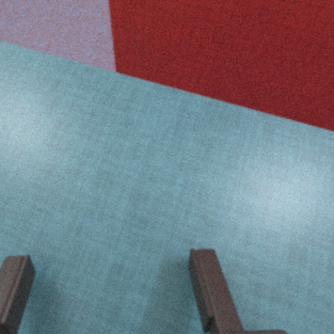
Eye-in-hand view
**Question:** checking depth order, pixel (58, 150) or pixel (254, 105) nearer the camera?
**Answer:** Pixel (58, 150)

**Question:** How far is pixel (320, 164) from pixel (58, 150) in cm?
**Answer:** 15.8 cm

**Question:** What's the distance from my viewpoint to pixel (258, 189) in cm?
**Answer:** 15.5 cm

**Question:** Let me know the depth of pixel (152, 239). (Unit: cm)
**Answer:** 13.7 cm

